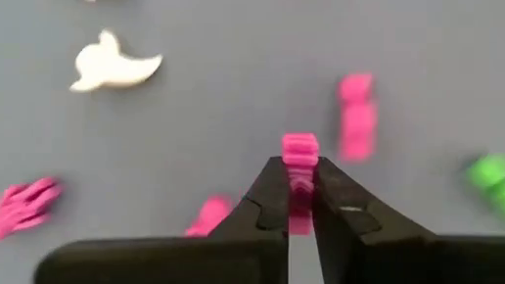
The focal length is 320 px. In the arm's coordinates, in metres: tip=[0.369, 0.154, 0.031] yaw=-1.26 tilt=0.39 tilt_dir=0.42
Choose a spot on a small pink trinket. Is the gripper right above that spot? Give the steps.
Small pink trinket: pixel (19, 213)
Going straight down, the gripper lands at: (297, 169)
Gap right in the picture ≈ -0.116 m
Gap up in the picture ≈ -0.017 m
Picture right, in the arm's axes = (cos(yaw), sin(yaw)) = (cos(-1.26), sin(-1.26)) = (0.306, -0.952)
Picture up, in the arm's axes = (-sin(yaw), cos(yaw)) = (0.952, 0.306)
Move = gap right × picture right + gap up × picture up = -0.116 × (0.306, -0.952) + (-0.017) × (0.952, 0.306) = (-0.052, 0.105) m
Target = tip + move = (0.369, 0.154) + (-0.052, 0.105) = (0.317, 0.259) m
Distance to move = √((-0.052)² + 0.105²) = 0.117 m
Lined up (within 0.02 m)? 0.117 ≥ 0.02, so no
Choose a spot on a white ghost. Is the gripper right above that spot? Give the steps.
White ghost: pixel (108, 68)
Going straight down, the gripper lands at: (297, 169)
Gap right in the picture ≈ -0.079 m
Gap up in the picture ≈ 0.043 m
Picture right, in the arm's axes = (cos(yaw), sin(yaw)) = (cos(-1.26), sin(-1.26)) = (0.306, -0.952)
Picture up, in the arm's axes = (-sin(yaw), cos(yaw)) = (0.952, 0.306)
Move = gap right × picture right + gap up × picture up = -0.079 × (0.306, -0.952) + 0.043 × (0.952, 0.306) = (0.017, 0.088) m
Target = tip + move = (0.369, 0.154) + (0.017, 0.088) = (0.386, 0.242) m
Distance to move = √(0.017² + 0.088²) = 0.090 m
Lined up (within 0.02 m)? 0.090 ≥ 0.02, so no
